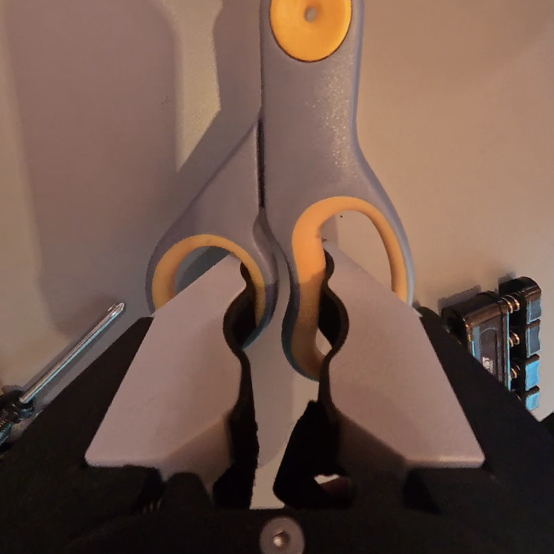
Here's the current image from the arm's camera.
<question>How far does the camera sit from the spot at [162, 268]? In centimetres, please.</question>
<answer>about 11.3 cm</answer>
<question>Guess how far the screwdriver at [63, 360] is from the lens. In centimetres, please.</question>
<answer>about 15.2 cm</answer>
<question>How far off is the screwdriver at [63, 360] from the spot at [178, 382]? In centimetres, please.</question>
<answer>about 9.9 cm</answer>
<question>how far between the spot at [518, 376] and the spot at [424, 498]
In centimetres, please.</question>
<answer>about 17.5 cm</answer>
